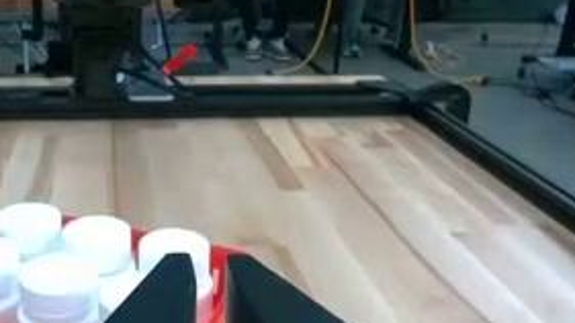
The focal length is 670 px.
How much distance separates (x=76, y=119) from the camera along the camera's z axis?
723 mm

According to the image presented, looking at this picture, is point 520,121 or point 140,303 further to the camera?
point 520,121

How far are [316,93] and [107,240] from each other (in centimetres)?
54.2

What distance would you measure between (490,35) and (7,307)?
19.440 ft

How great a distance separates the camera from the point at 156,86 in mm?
761

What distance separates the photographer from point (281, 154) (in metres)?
0.677

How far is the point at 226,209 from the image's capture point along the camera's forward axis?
0.542 meters

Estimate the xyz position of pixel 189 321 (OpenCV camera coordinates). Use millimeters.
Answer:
(-12, 19, 79)

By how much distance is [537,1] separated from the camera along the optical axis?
5623 mm

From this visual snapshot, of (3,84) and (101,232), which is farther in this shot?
(3,84)

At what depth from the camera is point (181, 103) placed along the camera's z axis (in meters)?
0.755

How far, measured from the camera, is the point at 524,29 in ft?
19.470

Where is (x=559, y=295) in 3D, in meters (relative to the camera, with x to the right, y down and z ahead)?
(0.174, 0.088, 0.472)

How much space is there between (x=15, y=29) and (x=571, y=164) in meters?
2.740

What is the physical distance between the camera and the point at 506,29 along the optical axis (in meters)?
5.915

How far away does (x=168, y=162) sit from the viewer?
0.627 metres

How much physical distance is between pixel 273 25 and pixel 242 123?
168.20 inches

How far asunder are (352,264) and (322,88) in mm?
417

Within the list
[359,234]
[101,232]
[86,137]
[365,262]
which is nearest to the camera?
[101,232]

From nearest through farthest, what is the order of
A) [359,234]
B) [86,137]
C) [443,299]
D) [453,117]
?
[443,299], [359,234], [86,137], [453,117]

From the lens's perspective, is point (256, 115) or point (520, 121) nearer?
point (256, 115)

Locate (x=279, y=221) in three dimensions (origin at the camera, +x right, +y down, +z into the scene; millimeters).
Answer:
(-8, 47, 531)

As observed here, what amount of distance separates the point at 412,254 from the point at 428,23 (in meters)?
5.342
